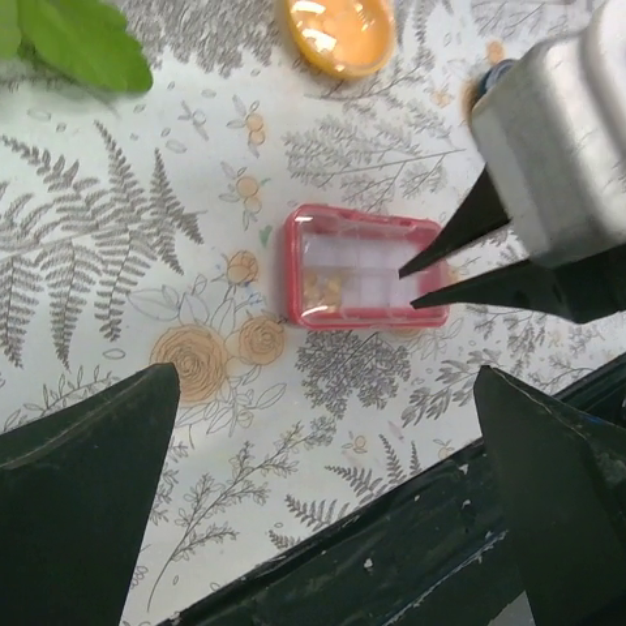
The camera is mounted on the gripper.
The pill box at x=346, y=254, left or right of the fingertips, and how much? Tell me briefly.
It comes to 0.9 cm to the right.
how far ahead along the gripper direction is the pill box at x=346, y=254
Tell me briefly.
About 14.0 cm along the axis.
